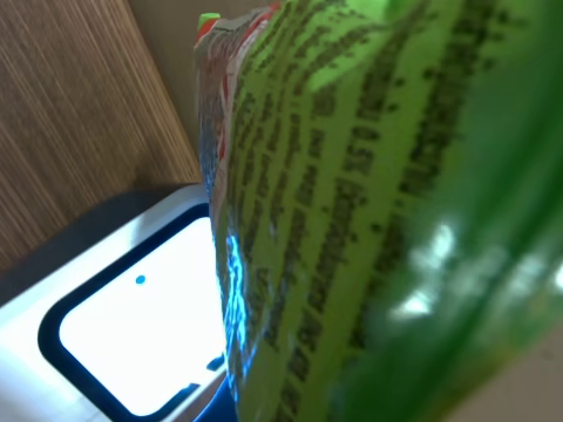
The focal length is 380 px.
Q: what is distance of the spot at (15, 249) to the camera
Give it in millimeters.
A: Around 179mm.
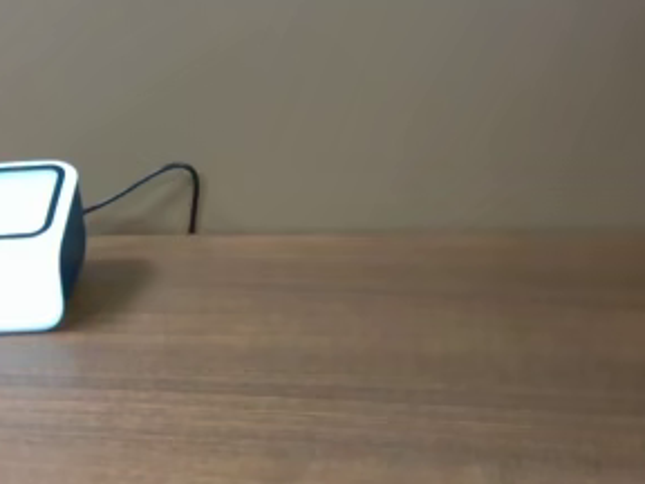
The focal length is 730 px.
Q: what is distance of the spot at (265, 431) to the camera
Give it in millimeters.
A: Around 388mm.
